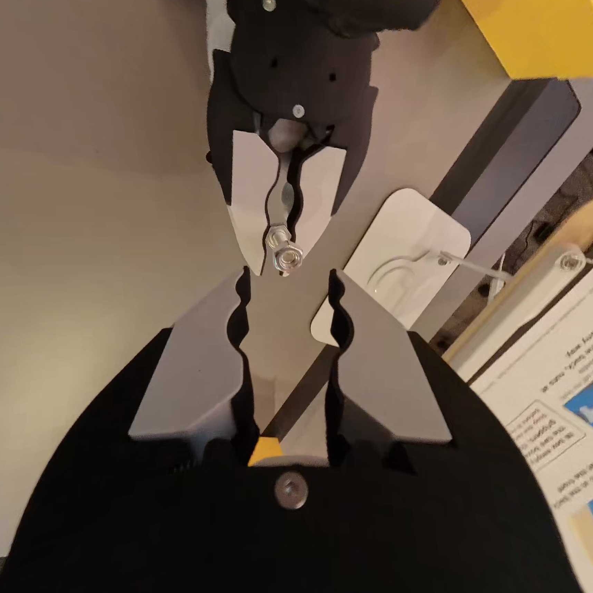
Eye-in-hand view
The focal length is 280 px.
Estimate depth: pixel (544, 434). Use cm.
=> about 22.7 centimeters
Need to know if the yellow bin seen at (531, 22) is further from the camera than the white stand seen at (407, 248). True or false?
=> false
What is the distance between the printed sheet seen at (568, 397) and the yellow bin seen at (531, 22), measured point to point, in cm?
=> about 30.4 centimeters
